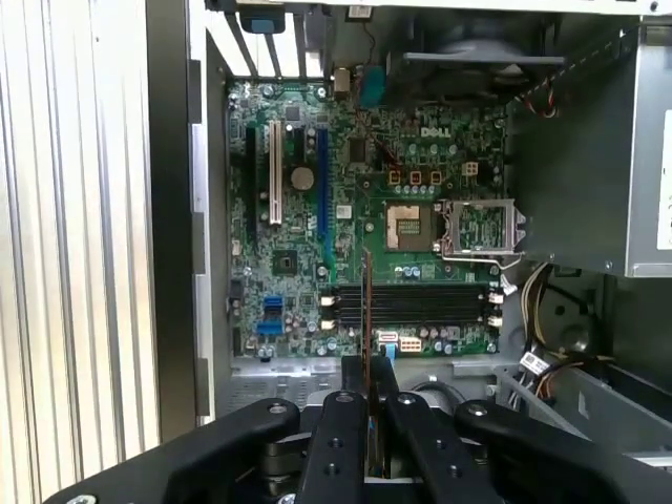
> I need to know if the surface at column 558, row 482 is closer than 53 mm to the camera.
no
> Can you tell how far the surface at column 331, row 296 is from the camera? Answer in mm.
356 mm
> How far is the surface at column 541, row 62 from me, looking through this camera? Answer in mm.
224 mm
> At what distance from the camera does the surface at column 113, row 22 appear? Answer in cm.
35.6 cm
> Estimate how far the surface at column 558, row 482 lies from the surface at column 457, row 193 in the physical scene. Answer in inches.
12.0 in
